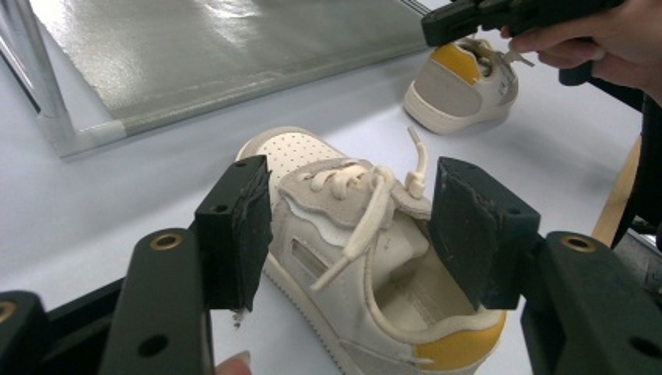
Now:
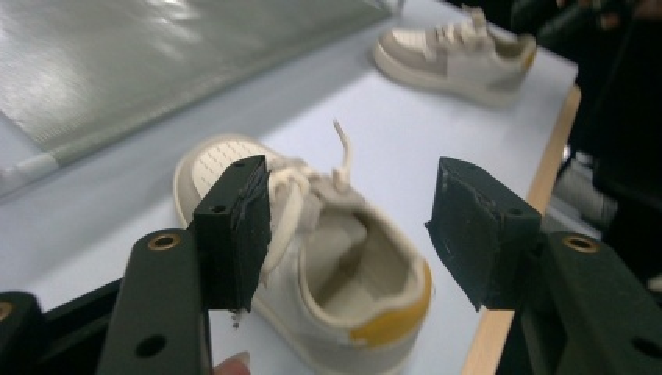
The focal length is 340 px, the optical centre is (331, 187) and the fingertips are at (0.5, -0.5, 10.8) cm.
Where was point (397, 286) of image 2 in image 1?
[468, 308]
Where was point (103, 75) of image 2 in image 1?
[176, 57]
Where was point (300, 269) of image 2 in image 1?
[367, 270]
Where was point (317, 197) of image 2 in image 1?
[392, 198]
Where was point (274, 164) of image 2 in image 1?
[340, 161]
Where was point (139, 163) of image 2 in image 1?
[201, 142]
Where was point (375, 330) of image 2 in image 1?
[442, 349]
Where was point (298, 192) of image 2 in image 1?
[384, 188]
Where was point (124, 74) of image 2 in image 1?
[195, 58]
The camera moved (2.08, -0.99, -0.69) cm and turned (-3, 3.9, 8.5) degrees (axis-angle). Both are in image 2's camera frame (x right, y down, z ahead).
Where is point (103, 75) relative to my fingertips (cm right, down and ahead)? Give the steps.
Match in image 1: (176, 57)
Lens distortion: small, but there's too little parallax to triangulate reliably
Estimated depth ≈ 26.0 cm
Right of the camera ≈ -17.6 cm
Down from the camera ≈ -8.7 cm
Offset = (right, down, depth) - fingertips = (-17.6, -8.7, 26.0) - (0.5, -0.5, 10.8) = (-18.1, -8.2, 15.2) cm
Between the fingers? no
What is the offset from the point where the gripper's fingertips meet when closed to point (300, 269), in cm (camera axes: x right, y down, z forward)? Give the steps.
Match in image 1: (367, 270)
Lens distortion: small
Without the rotation = (367, 270) rotated by (3, -3.9, -8.5) degrees = (354, 247)
Shift in x = 354 - 300 = 54 px
Pixels from centre = 354 - 331 = 23 px
Depth = (focal length × move right - pixels from centre × move ahead) / shift = (340 × 2.08 - 23 × (-0.69)) / 54 = (707.2 - (-15.87)) / 54 = 723.07 / 54 = 13.4 cm
Right of the camera = (x - centre x) × depth / focal length = (300 - 331) × 13.4 / 340 = -1.2 cm
Down from the camera = (y - centre y) × depth / focal length = (269 - 187) × 13.4 / 340 = 3.2 cm
Offset = (right, down, depth) - fingertips = (-1.2, 3.2, 13.4) - (0.5, -0.5, 10.8) = (-1.7, 3.7, 2.6) cm
Between the fingers? no
